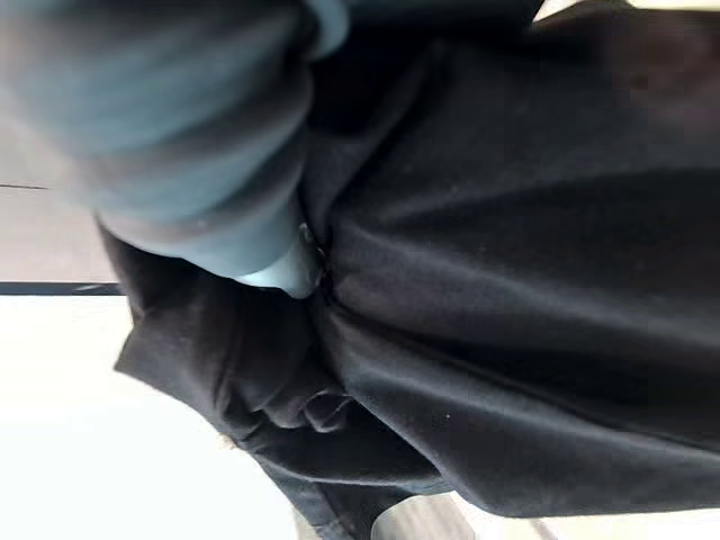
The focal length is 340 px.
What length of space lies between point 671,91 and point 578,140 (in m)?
0.017

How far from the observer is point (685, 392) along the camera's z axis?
0.220 ft

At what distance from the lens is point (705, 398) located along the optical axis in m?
0.065

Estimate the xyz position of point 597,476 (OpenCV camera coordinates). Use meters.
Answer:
(0.055, 0.043, 0.075)

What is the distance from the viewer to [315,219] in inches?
3.14

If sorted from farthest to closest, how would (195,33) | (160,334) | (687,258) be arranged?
(160,334) > (687,258) > (195,33)

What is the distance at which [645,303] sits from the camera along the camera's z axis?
0.061 metres

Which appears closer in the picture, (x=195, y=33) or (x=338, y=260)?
(x=195, y=33)

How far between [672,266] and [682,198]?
0.013 meters

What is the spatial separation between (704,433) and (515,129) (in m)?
0.068

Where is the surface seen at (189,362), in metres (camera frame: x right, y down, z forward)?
(-0.040, 0.020, 0.083)

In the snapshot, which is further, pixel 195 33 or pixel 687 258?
pixel 687 258

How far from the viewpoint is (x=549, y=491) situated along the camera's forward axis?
0.259 ft

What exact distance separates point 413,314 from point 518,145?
0.042 metres

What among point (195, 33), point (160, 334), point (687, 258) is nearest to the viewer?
point (195, 33)

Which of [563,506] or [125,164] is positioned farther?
[563,506]

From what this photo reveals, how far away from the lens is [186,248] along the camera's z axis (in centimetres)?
6.5

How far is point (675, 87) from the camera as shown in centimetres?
5.9

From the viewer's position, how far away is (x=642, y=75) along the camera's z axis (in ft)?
0.198

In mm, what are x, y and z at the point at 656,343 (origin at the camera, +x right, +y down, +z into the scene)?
(58, 12, 64)

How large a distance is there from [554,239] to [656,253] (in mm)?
17

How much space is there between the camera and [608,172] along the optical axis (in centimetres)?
6.4
